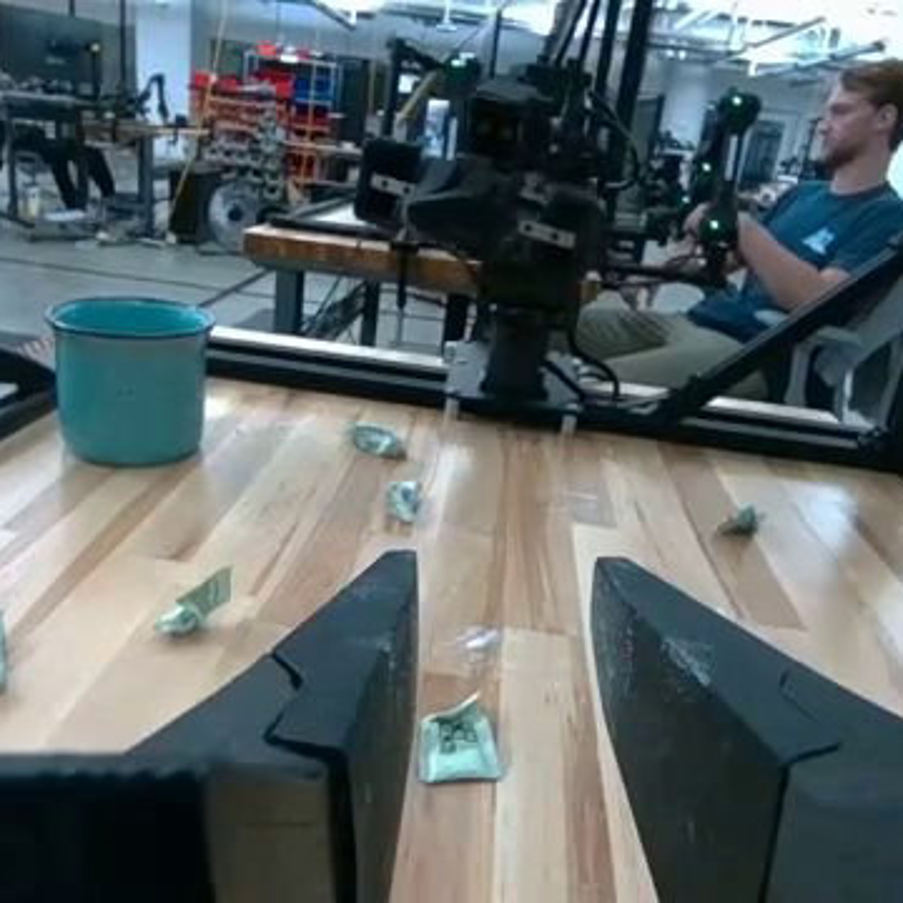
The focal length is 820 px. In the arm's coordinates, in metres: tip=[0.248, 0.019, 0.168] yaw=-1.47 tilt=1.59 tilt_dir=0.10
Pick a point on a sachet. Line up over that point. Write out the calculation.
Sachet: at (455, 741)
Spot straight below the gripper: below the picture
Error right in the picture ≈ 0.013 m
Error up in the picture ≈ 0.193 m
Picture right, in the arm's axes = (cos(yaw), sin(yaw)) = (cos(-1.47), sin(-1.47)) = (0.101, -0.995)
Picture up, in the arm's axes = (-sin(yaw), cos(yaw)) = (0.995, 0.101)
Move = error right × picture right + error up × picture up = 0.013 × (0.101, -0.995) + 0.193 × (0.995, 0.101) = (0.193, 0.007) m
Target = tip + move = (0.248, 0.019) + (0.193, 0.007) = (0.441, 0.026) m
Length of the move = √(0.193² + 0.007²) = 0.193 m
Lined up to begin with (within 0.02 m)? 0.193 ≥ 0.02, so no
